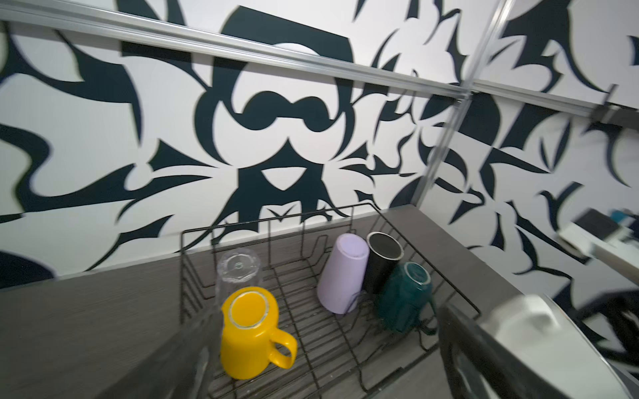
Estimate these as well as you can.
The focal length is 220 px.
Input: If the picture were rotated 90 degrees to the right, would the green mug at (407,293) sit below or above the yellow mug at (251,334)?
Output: below
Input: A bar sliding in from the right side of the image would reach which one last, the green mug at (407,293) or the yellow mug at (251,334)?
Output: the yellow mug
